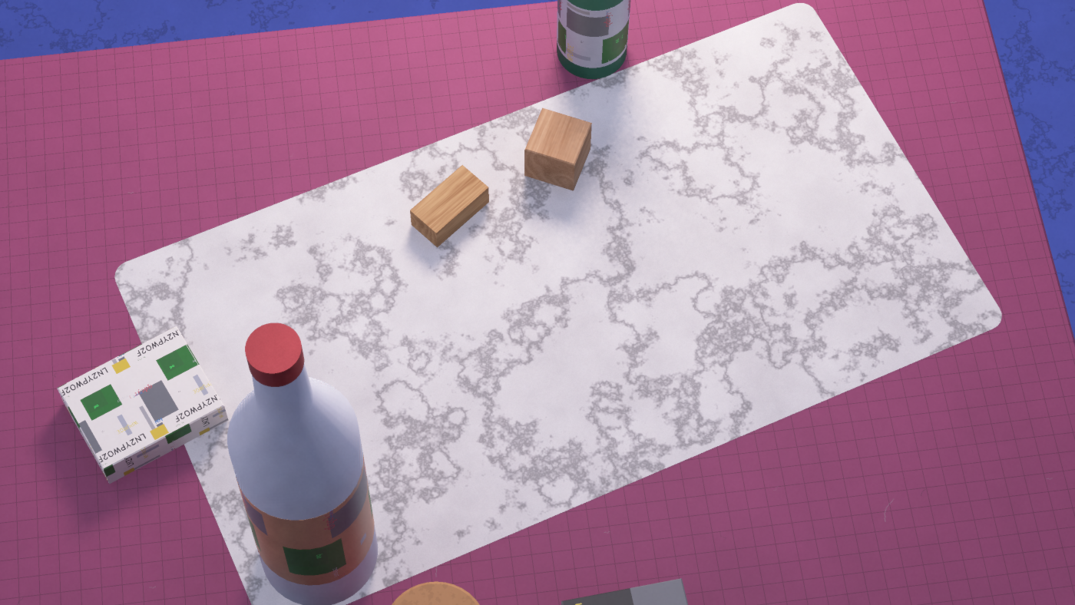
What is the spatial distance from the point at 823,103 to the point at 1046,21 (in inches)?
36.31

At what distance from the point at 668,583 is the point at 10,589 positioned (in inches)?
16.67

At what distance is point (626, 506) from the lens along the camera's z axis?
146.9 cm

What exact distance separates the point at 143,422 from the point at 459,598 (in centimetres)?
26.9

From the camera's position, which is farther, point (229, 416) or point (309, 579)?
point (229, 416)

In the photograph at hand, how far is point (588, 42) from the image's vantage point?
157.9 cm

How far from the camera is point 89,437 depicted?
4.797 ft

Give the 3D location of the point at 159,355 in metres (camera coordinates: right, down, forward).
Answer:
(-0.252, 0.035, 1.490)

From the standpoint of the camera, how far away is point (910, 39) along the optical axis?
1.638m

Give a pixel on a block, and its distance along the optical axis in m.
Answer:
[449,206], 1.548 m

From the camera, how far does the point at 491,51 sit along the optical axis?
1631 millimetres

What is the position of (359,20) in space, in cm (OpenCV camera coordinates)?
(-19.4, -30.9, 244.4)

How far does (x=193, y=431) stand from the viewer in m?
1.478

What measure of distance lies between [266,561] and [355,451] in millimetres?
154

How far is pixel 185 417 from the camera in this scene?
146.9cm

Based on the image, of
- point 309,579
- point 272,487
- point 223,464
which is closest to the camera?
point 272,487

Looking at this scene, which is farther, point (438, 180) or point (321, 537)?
point (438, 180)

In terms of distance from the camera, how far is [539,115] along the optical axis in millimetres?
1564
